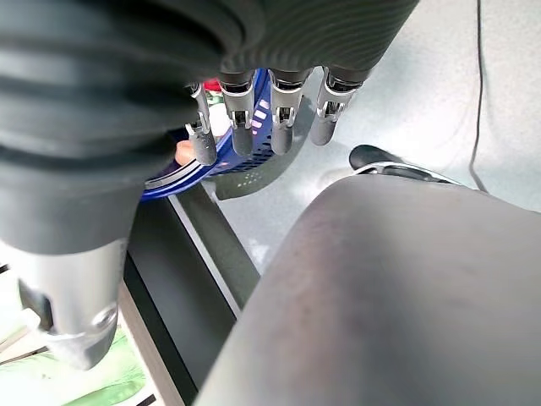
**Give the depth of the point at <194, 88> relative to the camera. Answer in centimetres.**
10.1

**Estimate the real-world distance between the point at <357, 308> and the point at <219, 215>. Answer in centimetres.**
72.4

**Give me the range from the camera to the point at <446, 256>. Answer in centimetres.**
10.7

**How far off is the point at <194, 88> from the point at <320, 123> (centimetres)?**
8.8

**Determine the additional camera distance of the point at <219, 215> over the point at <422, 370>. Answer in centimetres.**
72.6

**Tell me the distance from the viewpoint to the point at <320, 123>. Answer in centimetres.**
16.3

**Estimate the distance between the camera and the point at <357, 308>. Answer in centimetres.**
8.7

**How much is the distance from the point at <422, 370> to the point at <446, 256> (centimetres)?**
5.5

